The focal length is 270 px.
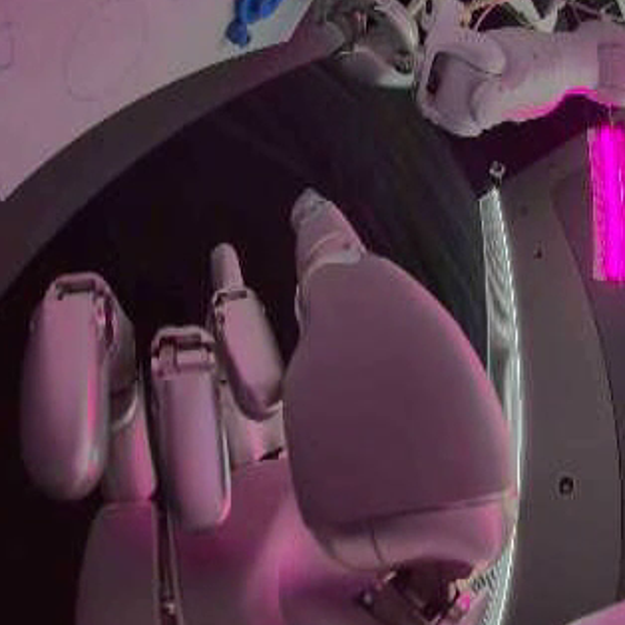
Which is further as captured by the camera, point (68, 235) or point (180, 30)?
point (68, 235)

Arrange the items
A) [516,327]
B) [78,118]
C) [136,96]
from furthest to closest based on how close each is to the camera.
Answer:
[516,327] > [136,96] > [78,118]

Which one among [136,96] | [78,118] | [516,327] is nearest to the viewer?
[78,118]

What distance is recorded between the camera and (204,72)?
9.66 inches

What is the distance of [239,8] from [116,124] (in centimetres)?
14.0

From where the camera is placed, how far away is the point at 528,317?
5.342ft

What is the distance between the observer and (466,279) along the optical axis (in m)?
1.73

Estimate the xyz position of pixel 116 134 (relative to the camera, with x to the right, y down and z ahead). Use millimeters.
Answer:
(-183, -133, 190)

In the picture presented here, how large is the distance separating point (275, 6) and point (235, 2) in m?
0.04

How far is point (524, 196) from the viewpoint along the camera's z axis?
204.2 centimetres

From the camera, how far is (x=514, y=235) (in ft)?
6.59

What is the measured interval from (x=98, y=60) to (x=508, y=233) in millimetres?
2808

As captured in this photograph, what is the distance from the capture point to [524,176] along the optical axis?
2118 millimetres

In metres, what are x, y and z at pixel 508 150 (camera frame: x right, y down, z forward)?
(2.002, -1.290, 2.127)

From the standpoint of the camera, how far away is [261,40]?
0.903ft

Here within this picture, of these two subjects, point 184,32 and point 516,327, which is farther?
point 516,327

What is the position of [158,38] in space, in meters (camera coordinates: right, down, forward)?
(-0.114, -0.163, 0.140)

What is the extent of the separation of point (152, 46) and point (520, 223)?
2.77m

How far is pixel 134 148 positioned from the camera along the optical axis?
0.23 meters

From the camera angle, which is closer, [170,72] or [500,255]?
[170,72]

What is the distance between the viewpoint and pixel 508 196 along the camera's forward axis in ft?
7.37

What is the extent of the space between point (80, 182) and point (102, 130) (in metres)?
0.05

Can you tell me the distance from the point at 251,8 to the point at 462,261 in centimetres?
190.6
